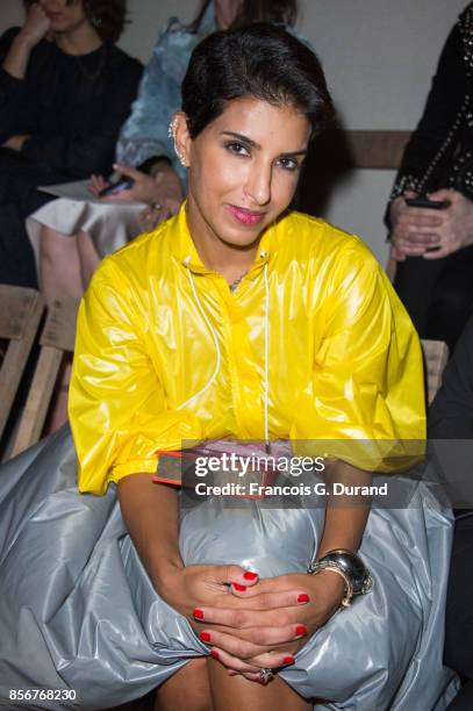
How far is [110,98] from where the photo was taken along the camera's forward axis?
2.30 m

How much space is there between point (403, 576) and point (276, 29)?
73cm

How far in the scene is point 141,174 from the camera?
209 centimetres

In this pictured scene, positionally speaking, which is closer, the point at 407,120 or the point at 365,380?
the point at 365,380

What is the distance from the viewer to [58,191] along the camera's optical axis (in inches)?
81.3

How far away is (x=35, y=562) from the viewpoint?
1101 millimetres

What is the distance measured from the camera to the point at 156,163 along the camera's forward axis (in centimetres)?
214

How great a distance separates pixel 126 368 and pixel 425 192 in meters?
0.91

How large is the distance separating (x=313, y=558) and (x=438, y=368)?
0.50 meters

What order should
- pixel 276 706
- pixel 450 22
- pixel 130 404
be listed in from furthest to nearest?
pixel 450 22, pixel 130 404, pixel 276 706

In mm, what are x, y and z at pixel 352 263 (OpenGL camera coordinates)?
(157, 125, -1141)

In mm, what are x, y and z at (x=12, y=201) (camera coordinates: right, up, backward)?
(-574, 394, -2154)

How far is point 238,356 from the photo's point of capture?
1194 mm

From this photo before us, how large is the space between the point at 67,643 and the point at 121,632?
0.07 metres

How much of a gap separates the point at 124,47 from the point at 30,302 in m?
1.41

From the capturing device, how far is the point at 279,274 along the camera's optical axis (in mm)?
1174

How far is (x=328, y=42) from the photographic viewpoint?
238 cm

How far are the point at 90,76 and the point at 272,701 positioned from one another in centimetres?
185

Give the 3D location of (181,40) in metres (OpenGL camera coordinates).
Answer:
(-0.14, 0.82, -2.19)

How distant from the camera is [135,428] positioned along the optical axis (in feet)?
3.79

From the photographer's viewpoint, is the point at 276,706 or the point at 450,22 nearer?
the point at 276,706

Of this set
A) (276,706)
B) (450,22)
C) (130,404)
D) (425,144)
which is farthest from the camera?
(450,22)
